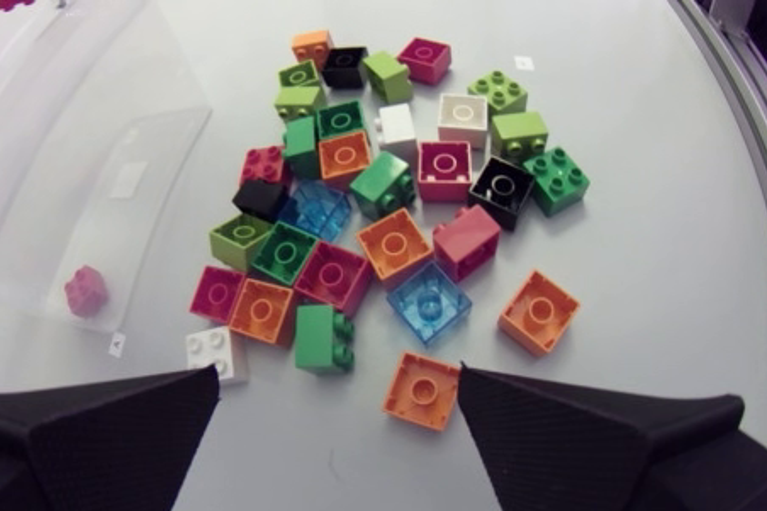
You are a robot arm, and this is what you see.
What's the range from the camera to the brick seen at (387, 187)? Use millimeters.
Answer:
207 mm
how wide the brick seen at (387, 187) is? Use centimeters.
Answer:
3.6 cm
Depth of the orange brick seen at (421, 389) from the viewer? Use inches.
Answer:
7.2 in
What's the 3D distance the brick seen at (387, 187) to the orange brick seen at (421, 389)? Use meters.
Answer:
0.109 m
